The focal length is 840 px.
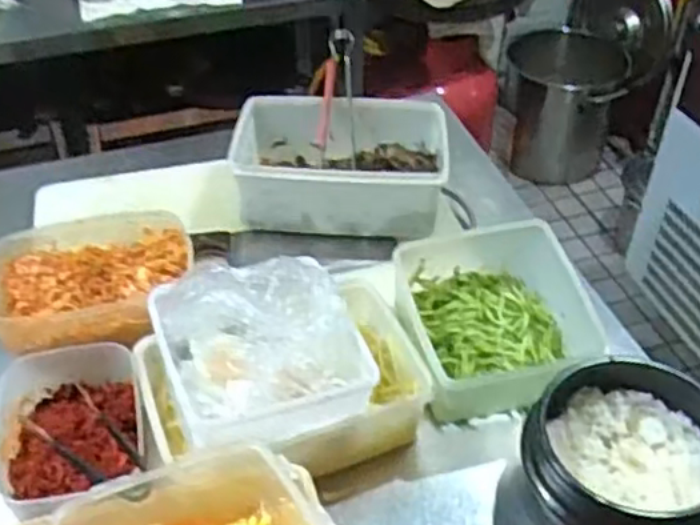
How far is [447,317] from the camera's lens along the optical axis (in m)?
0.765

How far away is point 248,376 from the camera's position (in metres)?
0.614

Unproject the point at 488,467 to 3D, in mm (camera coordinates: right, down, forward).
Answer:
(114, 168, 690)

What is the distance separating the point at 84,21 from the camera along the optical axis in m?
1.356

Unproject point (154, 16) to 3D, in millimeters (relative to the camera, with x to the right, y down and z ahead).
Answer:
(-327, -410, 1391)

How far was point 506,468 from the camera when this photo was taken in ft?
2.262

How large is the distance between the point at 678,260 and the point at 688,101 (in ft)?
1.012

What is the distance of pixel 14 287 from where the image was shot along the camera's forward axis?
737mm

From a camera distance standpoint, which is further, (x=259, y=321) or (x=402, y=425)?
(x=402, y=425)

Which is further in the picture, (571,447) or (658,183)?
(658,183)

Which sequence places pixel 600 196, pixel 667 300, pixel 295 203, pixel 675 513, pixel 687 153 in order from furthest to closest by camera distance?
pixel 600 196
pixel 667 300
pixel 687 153
pixel 295 203
pixel 675 513

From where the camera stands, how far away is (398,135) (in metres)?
0.942

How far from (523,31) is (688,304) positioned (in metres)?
0.959

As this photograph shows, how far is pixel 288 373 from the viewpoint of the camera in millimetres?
645

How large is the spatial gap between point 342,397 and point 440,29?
127.9 centimetres

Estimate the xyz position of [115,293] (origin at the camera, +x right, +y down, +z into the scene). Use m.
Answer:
(-0.206, 0.028, 0.732)

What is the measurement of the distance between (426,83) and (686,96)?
0.514 meters

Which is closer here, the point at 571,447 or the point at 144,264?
the point at 571,447

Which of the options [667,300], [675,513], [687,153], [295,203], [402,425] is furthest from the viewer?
[667,300]

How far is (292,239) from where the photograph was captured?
88.4 cm

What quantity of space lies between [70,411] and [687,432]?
1.640 ft

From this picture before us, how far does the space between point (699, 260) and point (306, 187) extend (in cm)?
95.5

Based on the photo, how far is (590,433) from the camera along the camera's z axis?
0.684m
